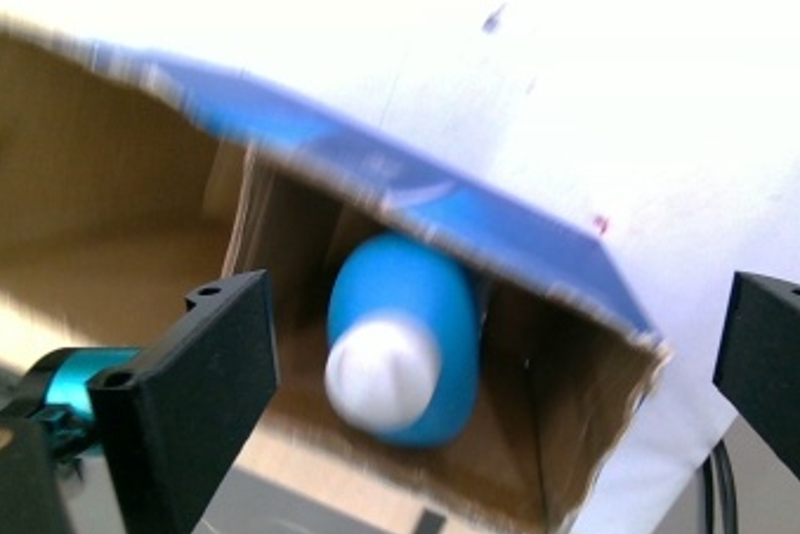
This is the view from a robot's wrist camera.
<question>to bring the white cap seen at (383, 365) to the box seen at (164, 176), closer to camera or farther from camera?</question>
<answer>farther</answer>
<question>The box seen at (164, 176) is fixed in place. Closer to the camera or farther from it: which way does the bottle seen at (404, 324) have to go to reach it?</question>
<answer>farther</answer>
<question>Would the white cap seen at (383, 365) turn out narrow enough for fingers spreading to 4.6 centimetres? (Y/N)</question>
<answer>Y</answer>
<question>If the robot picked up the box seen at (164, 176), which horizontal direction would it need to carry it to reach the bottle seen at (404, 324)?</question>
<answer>right</answer>
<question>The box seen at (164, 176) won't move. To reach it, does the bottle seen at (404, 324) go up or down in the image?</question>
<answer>up</answer>
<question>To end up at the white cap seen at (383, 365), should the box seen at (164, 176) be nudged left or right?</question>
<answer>right</answer>
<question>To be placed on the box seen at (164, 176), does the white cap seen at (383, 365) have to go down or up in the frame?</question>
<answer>up</answer>
